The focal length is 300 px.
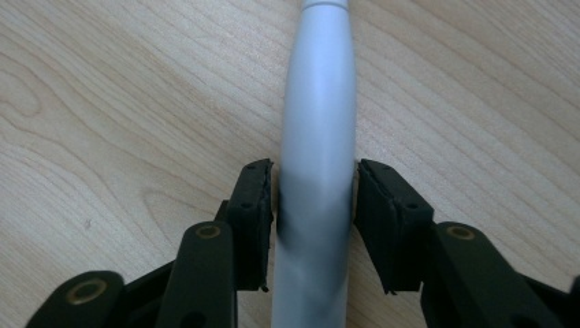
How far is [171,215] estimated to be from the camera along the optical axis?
11.6 cm

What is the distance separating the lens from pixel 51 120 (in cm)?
11.7

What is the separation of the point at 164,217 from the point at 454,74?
0.12 metres

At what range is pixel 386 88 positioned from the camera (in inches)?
4.34

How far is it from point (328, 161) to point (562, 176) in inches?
3.65

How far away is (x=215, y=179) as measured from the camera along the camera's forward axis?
0.11 m

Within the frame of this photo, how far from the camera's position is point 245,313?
0.12m

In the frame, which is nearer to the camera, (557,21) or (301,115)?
(301,115)

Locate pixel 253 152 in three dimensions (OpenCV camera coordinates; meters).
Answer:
(-0.014, -0.004, 0.114)

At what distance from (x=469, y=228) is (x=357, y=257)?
0.05 metres

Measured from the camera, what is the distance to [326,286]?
0.273 feet

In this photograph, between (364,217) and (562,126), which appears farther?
(562,126)

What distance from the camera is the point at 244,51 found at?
0.11 metres

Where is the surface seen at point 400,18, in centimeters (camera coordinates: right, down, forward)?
(4.1, -5.4, 10.9)

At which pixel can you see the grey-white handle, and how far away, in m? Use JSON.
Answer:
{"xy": [319, 103], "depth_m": 0.083}

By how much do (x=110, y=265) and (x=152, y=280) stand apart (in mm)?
70

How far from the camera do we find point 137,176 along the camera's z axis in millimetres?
116

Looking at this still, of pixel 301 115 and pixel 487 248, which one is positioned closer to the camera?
pixel 487 248
